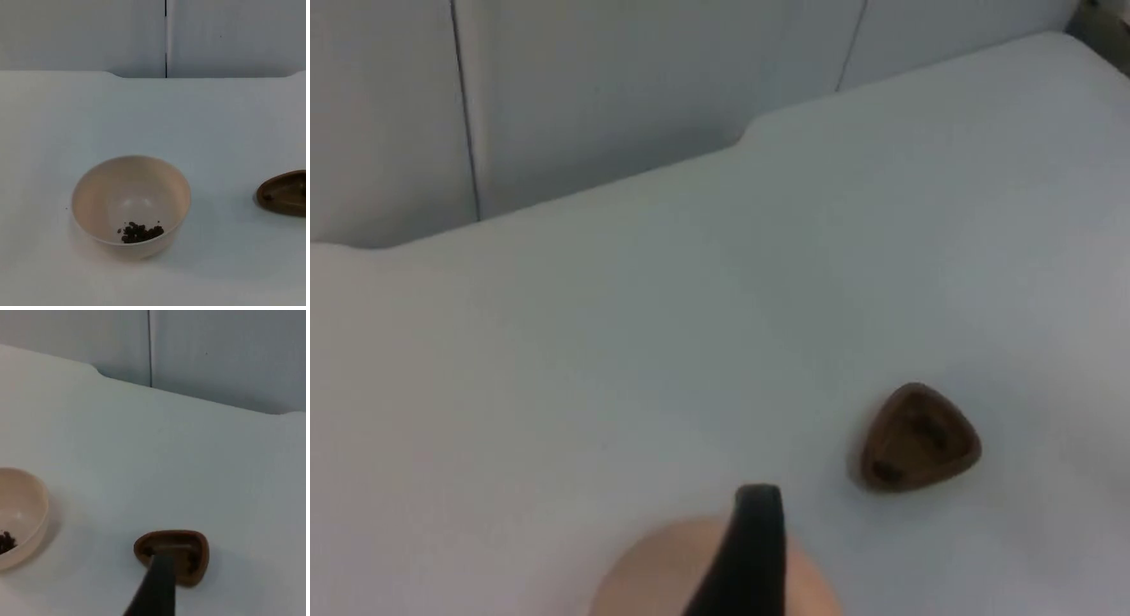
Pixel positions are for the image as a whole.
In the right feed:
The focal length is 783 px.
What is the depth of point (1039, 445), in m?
0.610
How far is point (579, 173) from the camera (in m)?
0.725
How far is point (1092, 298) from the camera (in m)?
0.718
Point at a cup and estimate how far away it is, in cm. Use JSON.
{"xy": [918, 436], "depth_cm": 58.8}
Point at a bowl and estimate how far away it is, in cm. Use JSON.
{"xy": [657, 580], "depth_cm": 47.1}
